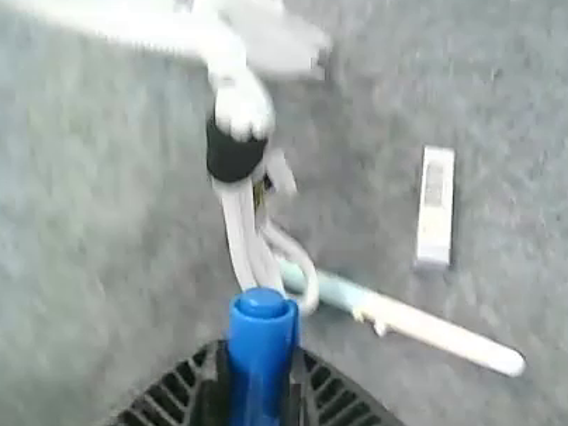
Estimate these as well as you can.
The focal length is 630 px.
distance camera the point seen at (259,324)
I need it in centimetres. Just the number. 11.9
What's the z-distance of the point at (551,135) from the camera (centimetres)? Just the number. 33.8
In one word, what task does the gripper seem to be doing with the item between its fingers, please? Holding
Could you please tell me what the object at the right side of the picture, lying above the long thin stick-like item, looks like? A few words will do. A small, narrow white box
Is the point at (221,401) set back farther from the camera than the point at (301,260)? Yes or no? no
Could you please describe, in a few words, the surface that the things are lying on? A plain grey, carpet-like surface
